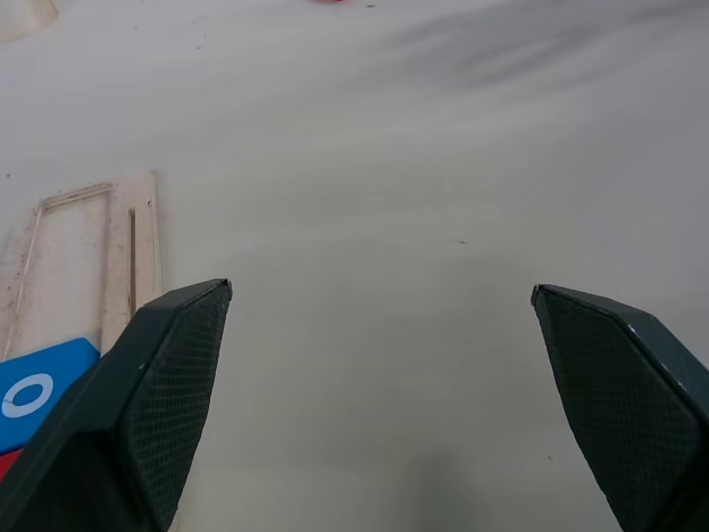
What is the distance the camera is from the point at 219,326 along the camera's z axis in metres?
0.096

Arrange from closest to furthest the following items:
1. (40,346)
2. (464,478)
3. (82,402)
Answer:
(82,402)
(464,478)
(40,346)

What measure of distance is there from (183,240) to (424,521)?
0.150 metres

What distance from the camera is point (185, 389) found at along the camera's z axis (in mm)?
74

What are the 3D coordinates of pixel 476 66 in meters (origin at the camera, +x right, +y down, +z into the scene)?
(0.077, -0.126, 0.281)

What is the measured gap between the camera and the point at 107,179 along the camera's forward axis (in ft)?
0.778

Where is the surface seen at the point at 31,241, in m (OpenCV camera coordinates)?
(-0.154, -0.012, 0.209)

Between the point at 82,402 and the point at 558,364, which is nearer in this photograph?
the point at 82,402

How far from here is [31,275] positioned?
0.634ft

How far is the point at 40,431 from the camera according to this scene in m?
0.055

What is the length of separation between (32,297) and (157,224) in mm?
59

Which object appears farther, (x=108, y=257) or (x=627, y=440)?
(x=108, y=257)

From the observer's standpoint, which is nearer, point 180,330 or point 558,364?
point 180,330

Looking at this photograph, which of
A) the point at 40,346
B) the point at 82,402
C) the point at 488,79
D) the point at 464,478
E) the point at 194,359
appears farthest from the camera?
the point at 488,79

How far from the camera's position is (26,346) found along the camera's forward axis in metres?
0.168

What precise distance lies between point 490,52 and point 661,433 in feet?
0.941

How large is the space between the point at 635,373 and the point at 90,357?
0.148 metres

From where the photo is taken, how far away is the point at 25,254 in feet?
0.668

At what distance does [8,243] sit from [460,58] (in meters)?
0.278

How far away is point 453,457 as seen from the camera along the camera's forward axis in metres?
0.107

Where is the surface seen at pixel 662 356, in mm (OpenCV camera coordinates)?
(45, 13, 65)

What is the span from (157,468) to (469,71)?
11.07 inches

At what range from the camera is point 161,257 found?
19.1 centimetres
